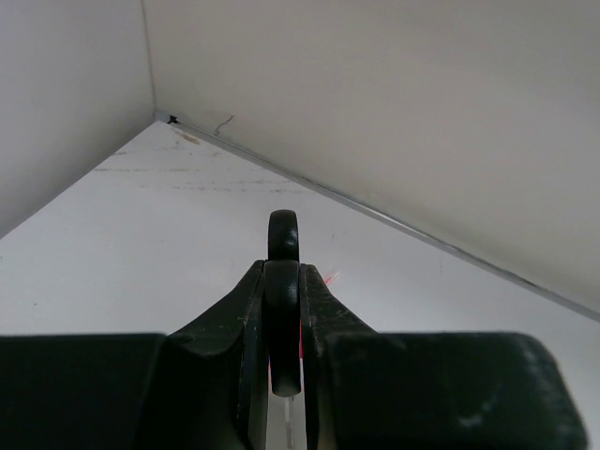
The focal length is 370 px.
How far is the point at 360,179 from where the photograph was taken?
515 mm

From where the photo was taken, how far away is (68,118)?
0.41 metres

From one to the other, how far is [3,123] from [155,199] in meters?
0.15

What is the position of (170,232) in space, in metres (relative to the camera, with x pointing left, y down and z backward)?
(0.146, 0.003, -0.403)

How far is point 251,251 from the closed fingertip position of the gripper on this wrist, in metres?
0.27

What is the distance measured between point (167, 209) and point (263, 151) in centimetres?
17.9

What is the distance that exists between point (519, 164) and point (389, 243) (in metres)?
0.18

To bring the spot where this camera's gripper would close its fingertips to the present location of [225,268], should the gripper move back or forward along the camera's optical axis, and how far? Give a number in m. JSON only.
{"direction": "forward", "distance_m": 0.242}

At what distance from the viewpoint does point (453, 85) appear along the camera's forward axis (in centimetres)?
38.9

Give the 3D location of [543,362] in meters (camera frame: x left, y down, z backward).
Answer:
(-0.022, 0.012, -0.033)

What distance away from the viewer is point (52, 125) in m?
0.40

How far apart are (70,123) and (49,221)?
12.5 cm

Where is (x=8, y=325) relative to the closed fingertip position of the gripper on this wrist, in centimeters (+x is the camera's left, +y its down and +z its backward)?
(23.9, 6.3, -15.3)

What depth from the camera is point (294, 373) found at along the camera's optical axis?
0.11m

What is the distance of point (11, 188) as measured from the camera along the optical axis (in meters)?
0.38

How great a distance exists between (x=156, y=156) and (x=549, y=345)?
545mm

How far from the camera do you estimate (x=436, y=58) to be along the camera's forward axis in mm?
377

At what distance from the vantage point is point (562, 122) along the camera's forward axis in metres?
0.38

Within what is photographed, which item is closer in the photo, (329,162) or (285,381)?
(285,381)

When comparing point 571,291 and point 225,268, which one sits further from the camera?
point 571,291

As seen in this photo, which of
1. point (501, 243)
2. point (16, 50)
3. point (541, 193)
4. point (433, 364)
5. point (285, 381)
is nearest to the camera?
point (433, 364)

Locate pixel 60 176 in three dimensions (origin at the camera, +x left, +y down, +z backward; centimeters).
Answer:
(28.1, -6.2, -42.1)

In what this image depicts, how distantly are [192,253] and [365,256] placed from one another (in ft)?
0.67

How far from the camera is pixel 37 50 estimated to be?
348 mm

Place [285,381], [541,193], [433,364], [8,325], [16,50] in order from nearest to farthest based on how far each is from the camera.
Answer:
[433,364] < [285,381] < [8,325] < [16,50] < [541,193]

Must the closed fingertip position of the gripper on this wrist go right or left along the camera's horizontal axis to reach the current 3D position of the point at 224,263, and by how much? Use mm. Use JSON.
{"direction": "left", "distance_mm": 78}

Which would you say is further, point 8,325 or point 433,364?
point 8,325
